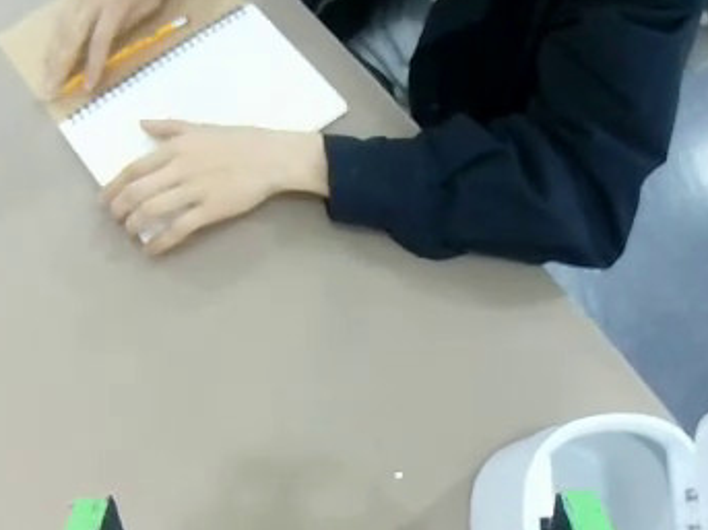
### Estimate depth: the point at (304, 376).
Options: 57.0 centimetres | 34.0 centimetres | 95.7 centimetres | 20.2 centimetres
57.0 centimetres

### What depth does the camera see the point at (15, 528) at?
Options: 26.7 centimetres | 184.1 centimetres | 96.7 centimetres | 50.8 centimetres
50.8 centimetres

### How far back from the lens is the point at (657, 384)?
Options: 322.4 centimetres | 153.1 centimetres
153.1 centimetres

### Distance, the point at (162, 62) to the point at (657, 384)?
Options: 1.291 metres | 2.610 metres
1.291 metres

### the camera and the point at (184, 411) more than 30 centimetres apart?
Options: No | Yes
Yes

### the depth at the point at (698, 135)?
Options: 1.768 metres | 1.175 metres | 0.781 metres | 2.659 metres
1.768 metres

